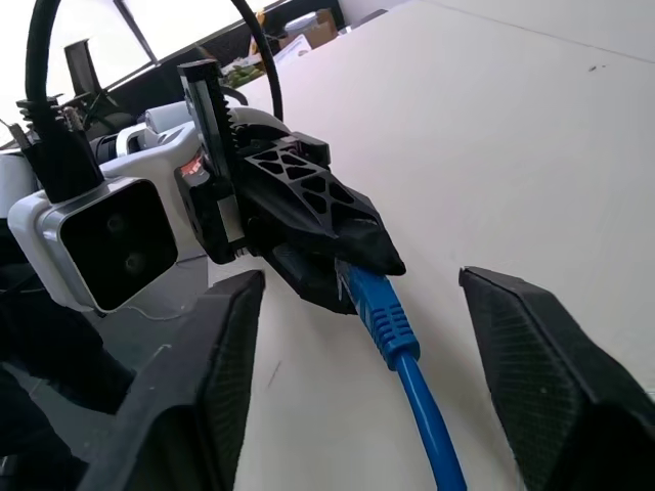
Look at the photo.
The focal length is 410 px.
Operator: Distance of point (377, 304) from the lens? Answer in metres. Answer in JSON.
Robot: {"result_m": 0.114}
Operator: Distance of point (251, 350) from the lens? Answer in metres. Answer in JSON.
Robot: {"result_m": 0.086}
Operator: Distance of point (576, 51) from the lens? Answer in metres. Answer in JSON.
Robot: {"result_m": 0.347}
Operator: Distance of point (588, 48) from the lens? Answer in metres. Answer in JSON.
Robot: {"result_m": 0.342}
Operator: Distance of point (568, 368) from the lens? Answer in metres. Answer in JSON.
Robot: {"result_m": 0.060}
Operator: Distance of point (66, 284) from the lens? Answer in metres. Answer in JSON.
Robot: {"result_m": 0.150}
